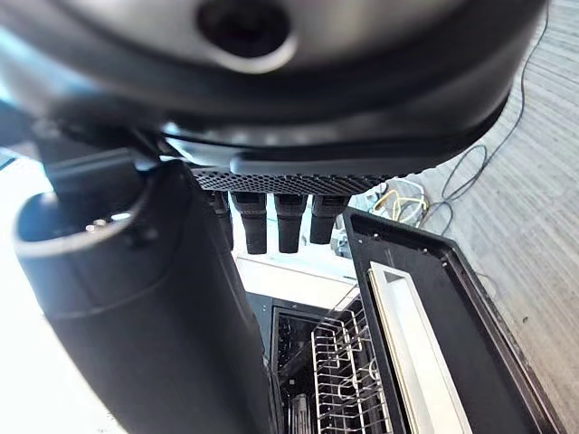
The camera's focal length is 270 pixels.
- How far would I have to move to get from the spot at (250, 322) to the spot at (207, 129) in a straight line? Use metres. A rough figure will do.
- 0.05 metres
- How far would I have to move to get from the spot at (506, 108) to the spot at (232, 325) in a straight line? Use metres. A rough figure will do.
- 1.28 metres
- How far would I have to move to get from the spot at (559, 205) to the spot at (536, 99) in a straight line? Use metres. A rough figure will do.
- 0.39 metres
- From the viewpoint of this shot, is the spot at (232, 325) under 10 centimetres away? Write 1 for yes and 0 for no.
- 1
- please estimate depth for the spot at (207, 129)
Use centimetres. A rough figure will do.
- 5 centimetres
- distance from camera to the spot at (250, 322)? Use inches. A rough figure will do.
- 3 inches
